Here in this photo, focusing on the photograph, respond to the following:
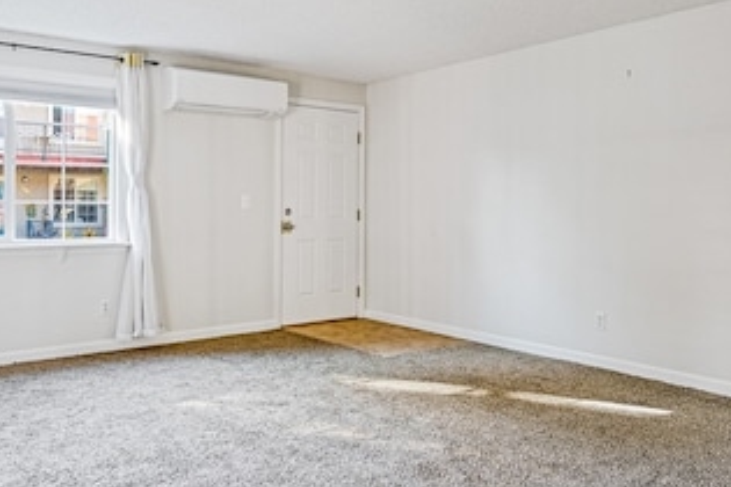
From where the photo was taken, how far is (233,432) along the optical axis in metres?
3.39

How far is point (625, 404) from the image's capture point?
13.4ft

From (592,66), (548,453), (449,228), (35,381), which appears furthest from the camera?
(449,228)

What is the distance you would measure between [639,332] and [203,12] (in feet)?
11.8

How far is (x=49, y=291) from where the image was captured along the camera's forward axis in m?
4.75

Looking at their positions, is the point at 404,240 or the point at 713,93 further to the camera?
the point at 404,240

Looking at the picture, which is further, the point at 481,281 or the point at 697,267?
the point at 481,281

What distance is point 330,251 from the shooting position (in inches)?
258

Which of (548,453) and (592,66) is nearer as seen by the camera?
(548,453)

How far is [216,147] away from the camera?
5620 millimetres

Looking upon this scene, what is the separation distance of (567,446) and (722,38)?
2687 mm

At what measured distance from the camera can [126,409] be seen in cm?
368

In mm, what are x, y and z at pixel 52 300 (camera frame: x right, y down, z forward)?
(-2354, 423, 4766)

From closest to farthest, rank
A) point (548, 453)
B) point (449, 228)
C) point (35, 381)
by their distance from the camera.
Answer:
point (548, 453) < point (35, 381) < point (449, 228)

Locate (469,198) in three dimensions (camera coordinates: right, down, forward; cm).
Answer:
(86, -40, 579)

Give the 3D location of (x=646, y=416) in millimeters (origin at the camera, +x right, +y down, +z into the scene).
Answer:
(1510, 937, 3873)

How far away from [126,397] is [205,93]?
2554 mm

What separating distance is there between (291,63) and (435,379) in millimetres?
2934

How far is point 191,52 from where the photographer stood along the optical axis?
521cm

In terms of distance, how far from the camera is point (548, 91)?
16.9 feet

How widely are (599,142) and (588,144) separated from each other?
0.09m

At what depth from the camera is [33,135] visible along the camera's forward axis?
4.67m

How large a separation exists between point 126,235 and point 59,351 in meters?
1.01
